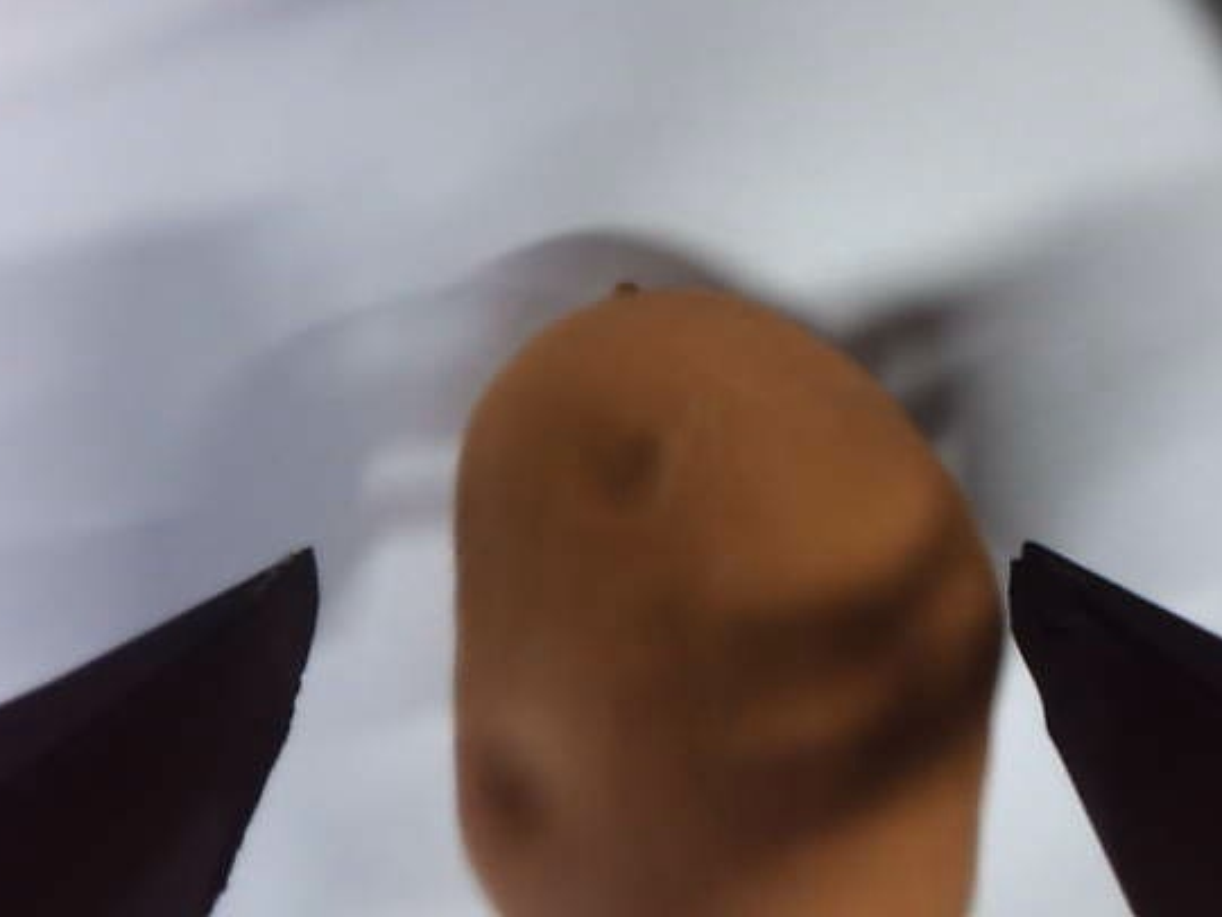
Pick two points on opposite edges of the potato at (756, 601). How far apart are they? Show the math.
Actual span ≈ 6.5 cm
Endpoints: (455, 601), (1001, 601)
Apparent span = 1001 - 455 = 546 px
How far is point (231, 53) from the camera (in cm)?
15.9
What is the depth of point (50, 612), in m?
0.17
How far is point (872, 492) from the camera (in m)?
0.11
